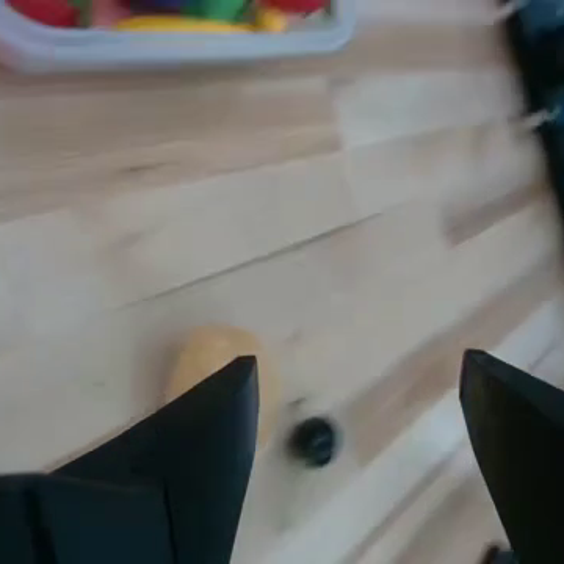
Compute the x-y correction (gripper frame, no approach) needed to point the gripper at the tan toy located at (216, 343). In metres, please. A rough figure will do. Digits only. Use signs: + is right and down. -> -0.05, 0.04
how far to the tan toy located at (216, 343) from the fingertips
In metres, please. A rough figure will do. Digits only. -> 0.11
